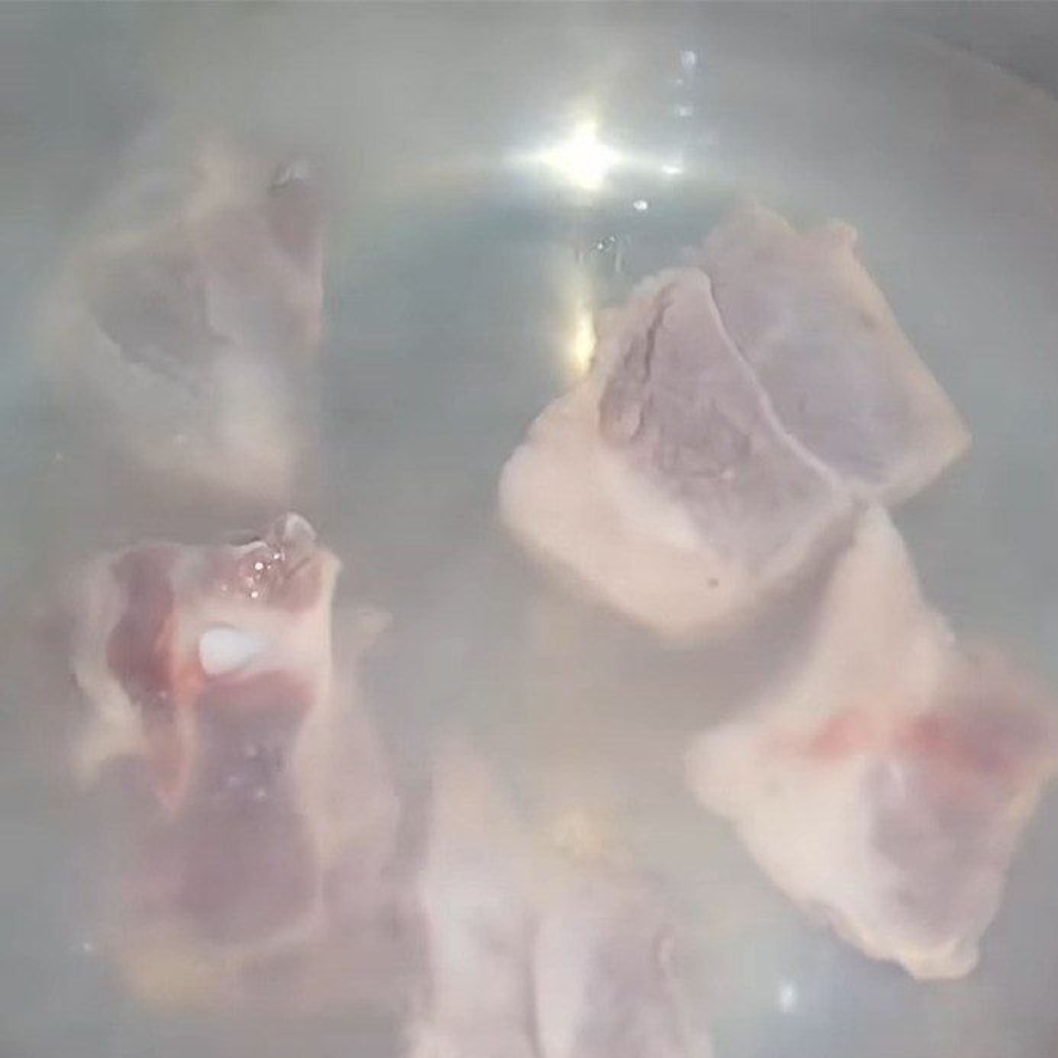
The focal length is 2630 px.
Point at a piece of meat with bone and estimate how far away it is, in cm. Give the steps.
Location: (889, 768)
Opposite edges: (866, 512), (912, 974)
Size in pixels = sqrt((912 - 866)^2 + (974 - 512)^2) = 464 px
Real size: about 6.5 cm
Distance = focal length * real size / size in pixels = 2630 * 6.5 / 464 = 36.8 cm
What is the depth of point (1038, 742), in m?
0.373
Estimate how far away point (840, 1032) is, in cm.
35.6
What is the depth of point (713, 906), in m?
0.362
